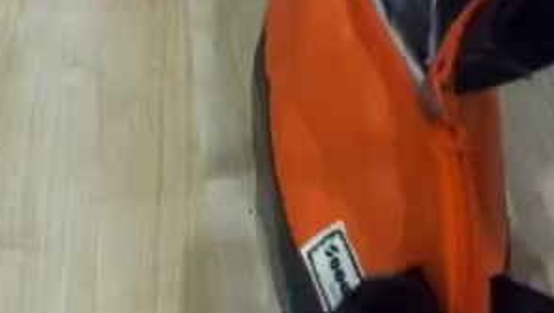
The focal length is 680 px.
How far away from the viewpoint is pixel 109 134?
12.45 inches

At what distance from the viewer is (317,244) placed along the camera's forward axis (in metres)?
0.21

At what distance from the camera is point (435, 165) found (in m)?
0.19

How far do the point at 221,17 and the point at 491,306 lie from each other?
237 millimetres

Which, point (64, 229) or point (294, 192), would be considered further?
point (64, 229)

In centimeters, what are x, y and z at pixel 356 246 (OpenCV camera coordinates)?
(2.4, 2.7, 20.0)

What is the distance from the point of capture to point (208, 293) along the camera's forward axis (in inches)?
10.66

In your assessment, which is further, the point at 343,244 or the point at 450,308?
the point at 343,244

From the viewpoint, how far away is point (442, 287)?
0.18 metres

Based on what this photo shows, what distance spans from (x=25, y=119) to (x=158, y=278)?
0.345 ft

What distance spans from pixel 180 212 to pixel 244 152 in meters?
0.04

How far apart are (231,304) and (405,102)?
0.12 meters

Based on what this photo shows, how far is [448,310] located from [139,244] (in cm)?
15.1

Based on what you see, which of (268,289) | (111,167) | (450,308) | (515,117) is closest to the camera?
(450,308)

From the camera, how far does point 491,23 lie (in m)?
0.18

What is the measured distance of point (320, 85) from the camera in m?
0.22

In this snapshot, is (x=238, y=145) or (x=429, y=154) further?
(x=238, y=145)

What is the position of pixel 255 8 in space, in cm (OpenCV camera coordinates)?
(-1.1, -7.7, 37.0)

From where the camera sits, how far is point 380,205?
0.645 ft

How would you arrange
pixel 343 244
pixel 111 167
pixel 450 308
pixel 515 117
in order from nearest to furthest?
pixel 450 308
pixel 343 244
pixel 111 167
pixel 515 117

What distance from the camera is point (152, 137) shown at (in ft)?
1.04

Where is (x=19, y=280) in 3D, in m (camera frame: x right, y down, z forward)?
(-0.104, 0.050, 0.271)

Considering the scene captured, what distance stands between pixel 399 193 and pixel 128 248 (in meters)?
0.13
